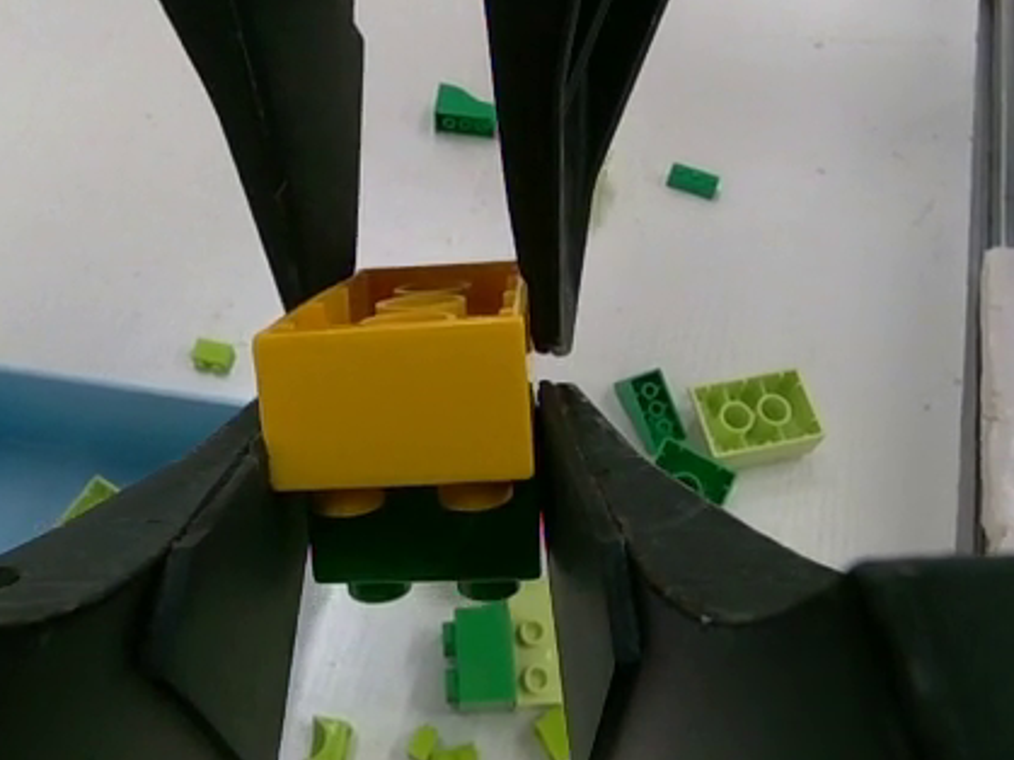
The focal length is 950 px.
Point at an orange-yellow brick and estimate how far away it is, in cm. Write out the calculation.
Location: (398, 395)
Opposite edges: (258, 386), (529, 369)
Apparent span = √((529 - 258)² + (386 - 369)²) = 272 px
Actual span ≈ 3.1 cm
Depth = focal length × actual span / apparent span = 950 × 3.1 / 272 = 10.8 cm
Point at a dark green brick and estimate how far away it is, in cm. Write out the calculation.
Location: (424, 545)
Opposite edges: (313, 547), (535, 528)
Apparent span = √((535 - 313)² + (547 - 528)²) = 223 px
Actual span ≈ 2.9 cm
Depth = focal length × actual span / apparent span = 950 × 2.9 / 223 = 12.4 cm
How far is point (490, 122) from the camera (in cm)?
46.9
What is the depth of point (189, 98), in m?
0.49
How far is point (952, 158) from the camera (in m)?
0.48
